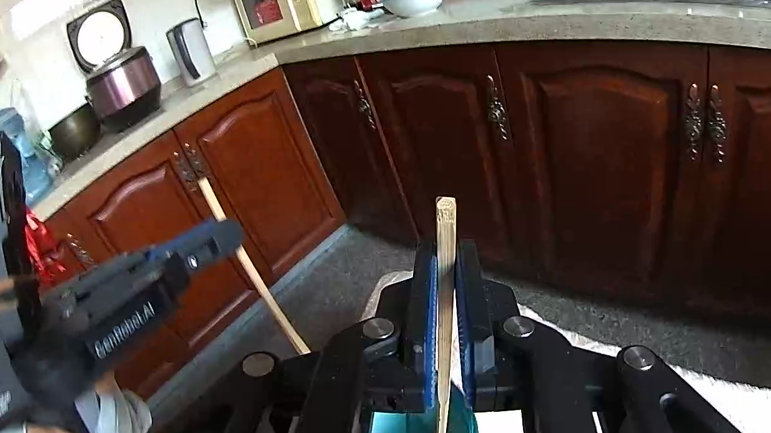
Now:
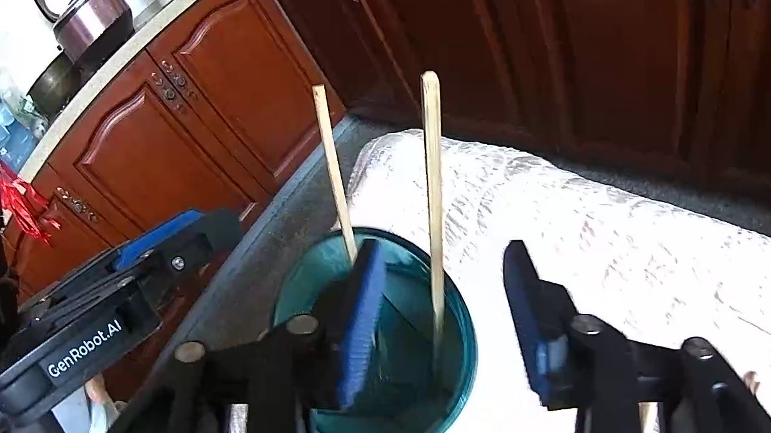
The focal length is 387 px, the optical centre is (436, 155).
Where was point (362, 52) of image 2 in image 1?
[371, 171]
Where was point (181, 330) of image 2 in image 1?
[163, 390]
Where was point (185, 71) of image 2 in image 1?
[205, 157]
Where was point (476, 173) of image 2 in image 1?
hidden
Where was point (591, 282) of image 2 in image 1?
hidden
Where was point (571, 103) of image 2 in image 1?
[555, 240]
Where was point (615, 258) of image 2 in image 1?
hidden
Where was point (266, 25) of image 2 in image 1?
[284, 129]
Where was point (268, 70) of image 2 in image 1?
[281, 171]
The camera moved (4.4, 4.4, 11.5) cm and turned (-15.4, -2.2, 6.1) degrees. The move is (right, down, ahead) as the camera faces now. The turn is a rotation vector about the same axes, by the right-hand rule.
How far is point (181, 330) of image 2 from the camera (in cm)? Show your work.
In image 1: (163, 390)
Lens distortion: too large to triangulate
Depth by eye ≈ 102.2 cm
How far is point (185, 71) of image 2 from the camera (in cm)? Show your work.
In image 1: (205, 157)
Lens distortion: too large to triangulate
Depth by eye ≈ 91.3 cm
